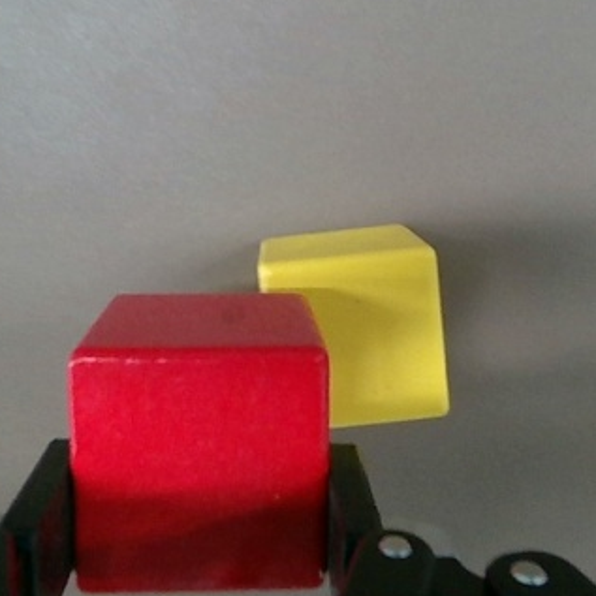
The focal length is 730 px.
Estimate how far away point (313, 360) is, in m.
0.139
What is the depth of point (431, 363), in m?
0.207
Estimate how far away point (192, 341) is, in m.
0.144
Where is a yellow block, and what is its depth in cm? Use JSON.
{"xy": [369, 281], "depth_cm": 20.4}
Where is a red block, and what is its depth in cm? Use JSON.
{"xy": [198, 390], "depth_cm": 13.9}
